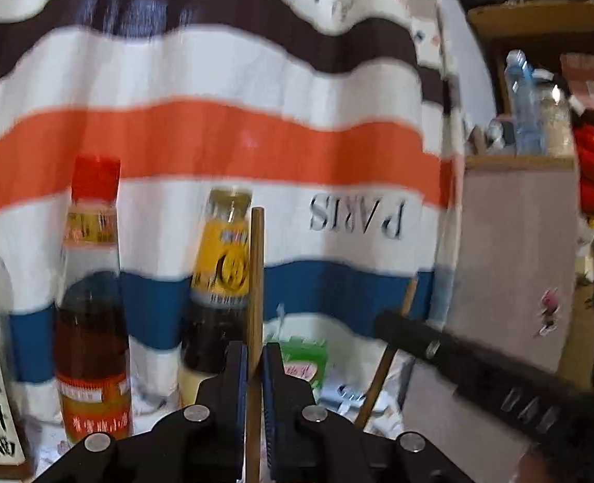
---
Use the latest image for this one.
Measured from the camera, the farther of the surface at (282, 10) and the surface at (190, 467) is the surface at (282, 10).
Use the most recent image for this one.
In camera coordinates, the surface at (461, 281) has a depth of 0.350 meters.
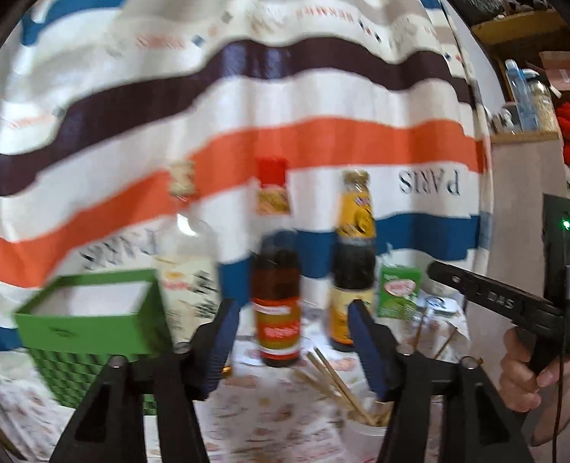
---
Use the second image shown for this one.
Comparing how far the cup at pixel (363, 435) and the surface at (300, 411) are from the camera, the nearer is the cup at pixel (363, 435).
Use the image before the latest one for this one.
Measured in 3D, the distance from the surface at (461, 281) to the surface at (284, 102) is 0.283 meters.
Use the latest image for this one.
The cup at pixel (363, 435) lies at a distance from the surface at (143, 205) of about 0.407 meters.
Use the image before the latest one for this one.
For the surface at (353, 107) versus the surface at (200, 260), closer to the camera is the surface at (200, 260).
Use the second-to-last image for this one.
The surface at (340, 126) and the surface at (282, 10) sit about 0.137 meters from each other.
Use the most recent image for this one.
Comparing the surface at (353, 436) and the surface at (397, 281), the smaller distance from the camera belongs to the surface at (353, 436).
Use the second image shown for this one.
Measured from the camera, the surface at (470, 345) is 0.321 meters away.
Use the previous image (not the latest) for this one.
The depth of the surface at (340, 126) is 0.323 meters.
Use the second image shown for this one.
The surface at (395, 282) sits 0.316 meters from the camera.
